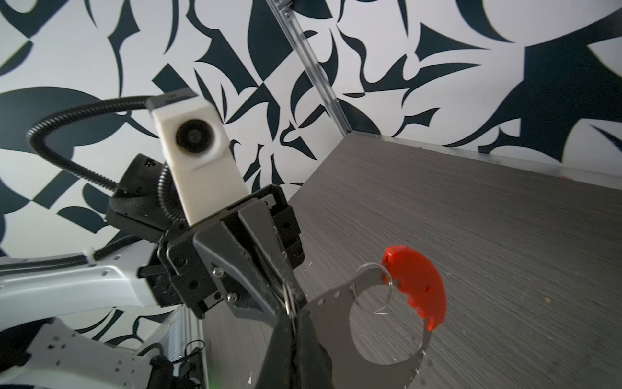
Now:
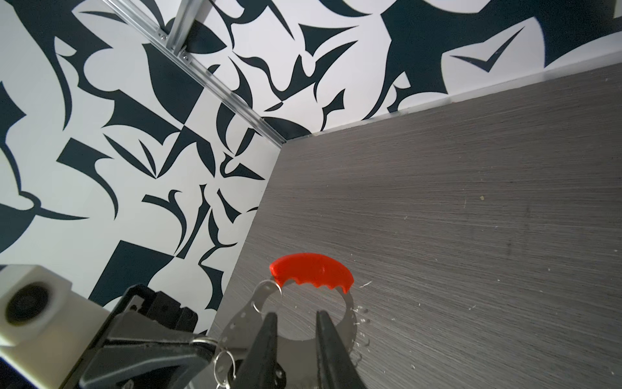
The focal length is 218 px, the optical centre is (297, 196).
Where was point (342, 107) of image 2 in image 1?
[427, 124]
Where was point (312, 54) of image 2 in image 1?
[420, 60]
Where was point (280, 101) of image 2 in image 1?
[363, 91]
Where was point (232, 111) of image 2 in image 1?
[310, 82]
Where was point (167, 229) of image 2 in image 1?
hidden
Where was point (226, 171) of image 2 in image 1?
[285, 140]
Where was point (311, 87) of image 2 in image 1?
[403, 91]
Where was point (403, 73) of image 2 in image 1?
[518, 120]
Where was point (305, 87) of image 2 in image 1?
[397, 88]
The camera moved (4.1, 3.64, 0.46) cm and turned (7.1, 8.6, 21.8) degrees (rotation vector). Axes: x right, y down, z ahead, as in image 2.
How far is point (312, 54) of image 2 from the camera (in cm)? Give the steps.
In image 1: (420, 60)
Lens distortion: small, but non-square pixels can throw off triangulation
Depth by eye ~ 46.6 cm
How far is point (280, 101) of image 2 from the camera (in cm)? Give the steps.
In image 1: (363, 91)
Lens distortion: small
With the camera's turn undone = (363, 91) rotated by (-7.1, -8.6, -21.8) degrees = (292, 114)
Disparity in y = 114 - 101 = 13 px
Pixels from centre = 114 - 196 = -82 px
Depth = (focal length * move down - pixels from centre * move ahead) / disparity = (218 * 3.64 - (-82) * 0.46) / 13 = (793.52 - (-37.72)) / 13 = 831.24 / 13 = 63.9 cm
